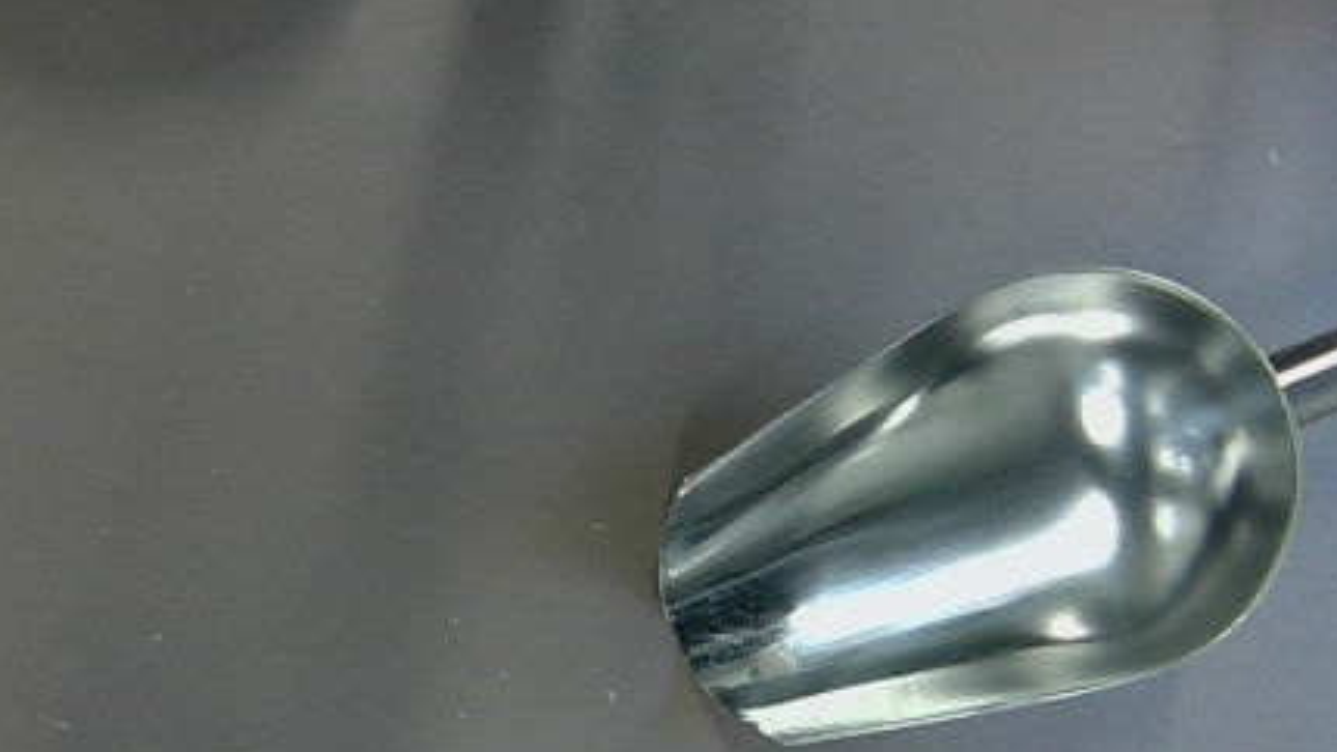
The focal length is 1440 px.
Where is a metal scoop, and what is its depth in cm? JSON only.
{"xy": [984, 508], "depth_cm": 34.4}
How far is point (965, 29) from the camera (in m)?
0.377
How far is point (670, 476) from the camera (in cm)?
36.7
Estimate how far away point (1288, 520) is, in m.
0.323
